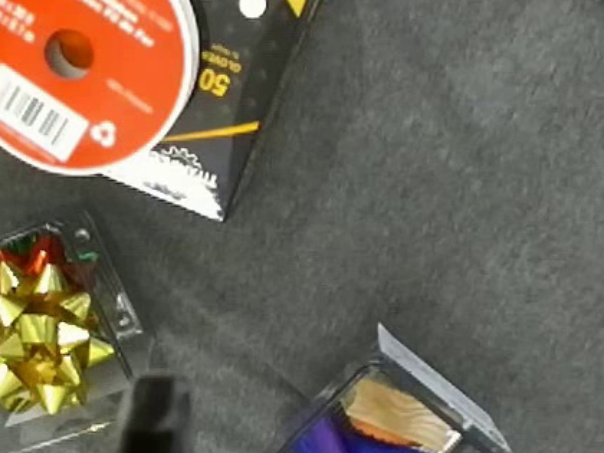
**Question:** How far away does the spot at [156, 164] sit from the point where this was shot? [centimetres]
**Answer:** ~47.2 centimetres

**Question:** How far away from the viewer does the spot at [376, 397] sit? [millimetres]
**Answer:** ~497 millimetres

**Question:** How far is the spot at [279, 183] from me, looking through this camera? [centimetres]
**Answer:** ~52.9 centimetres

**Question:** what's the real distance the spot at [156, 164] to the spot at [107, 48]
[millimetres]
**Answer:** ~56 millimetres

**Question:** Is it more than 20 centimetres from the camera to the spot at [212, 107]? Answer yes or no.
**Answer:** yes

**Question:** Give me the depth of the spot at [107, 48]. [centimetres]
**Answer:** ~44.5 centimetres

